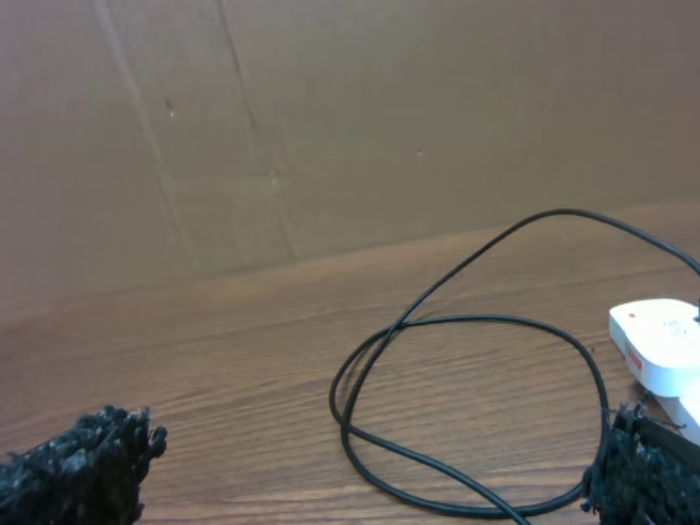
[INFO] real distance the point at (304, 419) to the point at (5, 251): 58.9 cm
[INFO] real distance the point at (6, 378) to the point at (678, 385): 65.7 cm
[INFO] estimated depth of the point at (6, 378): 56.0 cm
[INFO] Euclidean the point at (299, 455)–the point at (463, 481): 12.0 cm
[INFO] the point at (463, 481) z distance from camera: 28.7 cm
